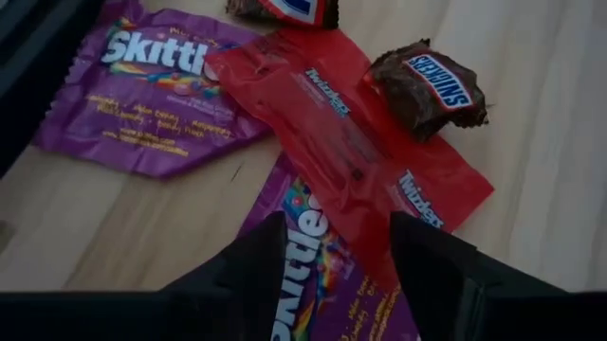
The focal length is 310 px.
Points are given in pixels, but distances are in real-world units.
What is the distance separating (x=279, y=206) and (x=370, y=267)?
0.040 m

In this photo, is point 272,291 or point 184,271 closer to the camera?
point 272,291

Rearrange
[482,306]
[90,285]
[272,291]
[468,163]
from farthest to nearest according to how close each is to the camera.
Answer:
1. [468,163]
2. [90,285]
3. [272,291]
4. [482,306]

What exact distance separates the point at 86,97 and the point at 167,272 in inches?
2.82

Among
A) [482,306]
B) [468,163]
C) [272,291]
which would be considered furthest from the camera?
[468,163]

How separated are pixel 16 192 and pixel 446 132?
16.9 centimetres

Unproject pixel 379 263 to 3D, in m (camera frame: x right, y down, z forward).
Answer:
(0.027, 0.033, 0.111)

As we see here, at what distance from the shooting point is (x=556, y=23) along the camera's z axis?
15.1cm

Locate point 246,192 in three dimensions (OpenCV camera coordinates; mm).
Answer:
(-23, 8, 118)

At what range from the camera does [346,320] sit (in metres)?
0.108

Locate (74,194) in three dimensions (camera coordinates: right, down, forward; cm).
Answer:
(-8.6, 0.8, 11.3)

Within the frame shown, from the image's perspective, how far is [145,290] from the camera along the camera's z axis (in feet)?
0.349

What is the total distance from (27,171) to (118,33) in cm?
6.2

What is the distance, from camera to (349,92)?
4.94 inches

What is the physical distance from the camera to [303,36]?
13.4cm

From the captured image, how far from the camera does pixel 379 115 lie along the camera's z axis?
12.4cm

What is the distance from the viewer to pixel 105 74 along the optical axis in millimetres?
114

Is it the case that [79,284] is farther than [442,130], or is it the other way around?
[442,130]

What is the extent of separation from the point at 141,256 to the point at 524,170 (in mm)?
156

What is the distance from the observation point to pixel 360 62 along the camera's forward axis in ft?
0.435

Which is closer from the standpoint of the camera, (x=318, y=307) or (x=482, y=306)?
(x=482, y=306)

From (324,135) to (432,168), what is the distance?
0.147 ft

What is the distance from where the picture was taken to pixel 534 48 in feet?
0.478
